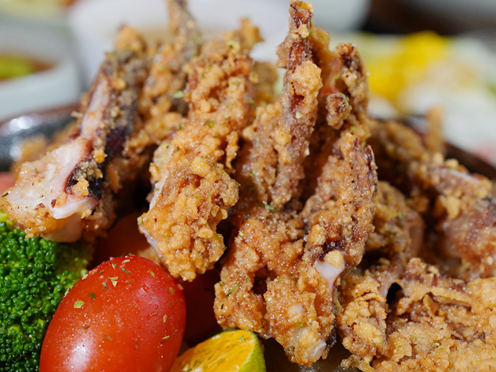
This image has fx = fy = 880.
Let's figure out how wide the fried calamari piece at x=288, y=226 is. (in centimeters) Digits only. 3.0
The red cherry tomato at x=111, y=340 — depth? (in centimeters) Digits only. 18.7
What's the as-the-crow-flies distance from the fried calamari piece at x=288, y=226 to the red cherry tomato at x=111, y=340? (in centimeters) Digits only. 4.8
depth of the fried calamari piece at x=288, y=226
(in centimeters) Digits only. 20.3
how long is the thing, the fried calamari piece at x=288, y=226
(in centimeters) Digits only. 7.9
